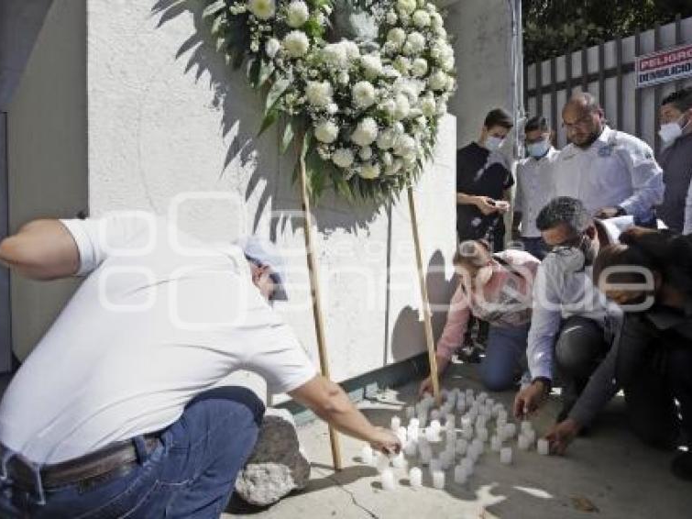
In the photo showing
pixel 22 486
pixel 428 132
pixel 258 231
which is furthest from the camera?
pixel 428 132

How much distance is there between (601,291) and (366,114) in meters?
1.50

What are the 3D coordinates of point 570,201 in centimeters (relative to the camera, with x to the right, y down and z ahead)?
(124, -32, 312)

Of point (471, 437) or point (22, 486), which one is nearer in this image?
point (22, 486)

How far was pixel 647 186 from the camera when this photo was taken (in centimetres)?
368

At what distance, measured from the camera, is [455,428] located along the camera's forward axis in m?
3.21

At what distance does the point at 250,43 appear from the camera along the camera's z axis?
2.78m

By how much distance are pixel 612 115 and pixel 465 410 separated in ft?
15.5

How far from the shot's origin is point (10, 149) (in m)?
3.80

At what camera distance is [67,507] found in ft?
5.07

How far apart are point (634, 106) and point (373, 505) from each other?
578 centimetres

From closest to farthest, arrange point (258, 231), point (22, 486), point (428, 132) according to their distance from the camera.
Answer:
point (22, 486), point (258, 231), point (428, 132)

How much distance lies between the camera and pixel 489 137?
443 cm

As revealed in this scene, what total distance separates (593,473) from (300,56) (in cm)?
246

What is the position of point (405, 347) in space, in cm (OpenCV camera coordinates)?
(41, 61, 391)

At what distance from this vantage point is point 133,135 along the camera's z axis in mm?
2523

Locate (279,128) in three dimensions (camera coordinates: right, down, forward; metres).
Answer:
(-0.35, -0.69, 3.04)

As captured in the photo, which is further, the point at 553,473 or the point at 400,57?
the point at 400,57

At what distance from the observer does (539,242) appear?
4408 millimetres

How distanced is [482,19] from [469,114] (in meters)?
1.03

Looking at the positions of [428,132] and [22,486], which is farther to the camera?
[428,132]

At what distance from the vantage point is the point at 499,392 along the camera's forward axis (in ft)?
12.5

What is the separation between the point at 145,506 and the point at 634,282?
202 cm
